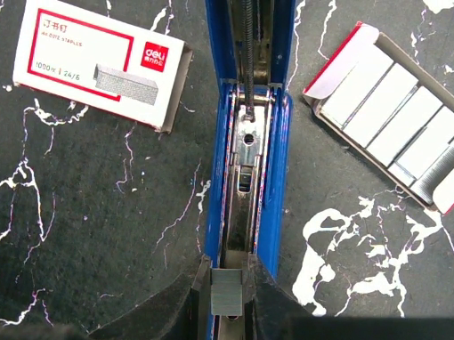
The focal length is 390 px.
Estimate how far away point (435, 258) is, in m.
0.179
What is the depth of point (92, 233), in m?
0.191
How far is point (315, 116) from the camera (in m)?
0.171
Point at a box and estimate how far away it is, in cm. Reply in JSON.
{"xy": [409, 126], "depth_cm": 16.3}
